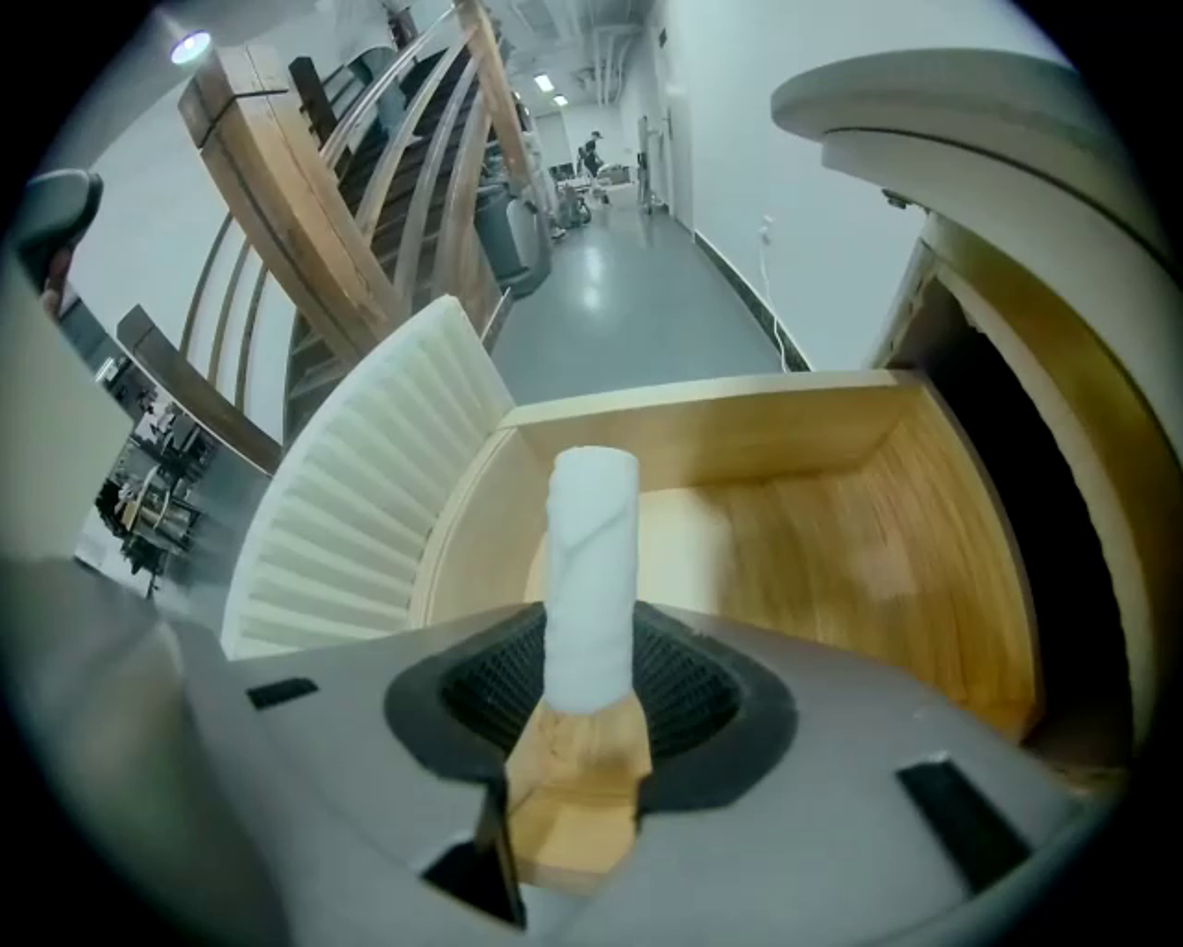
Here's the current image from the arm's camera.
[request] What's the small white roll's width? (Unit: centimeters) Number only.
[reply] 3.2
[request] How far is the small white roll from me, looking through this camera? (Unit: centimeters) Number only.
[reply] 10.5
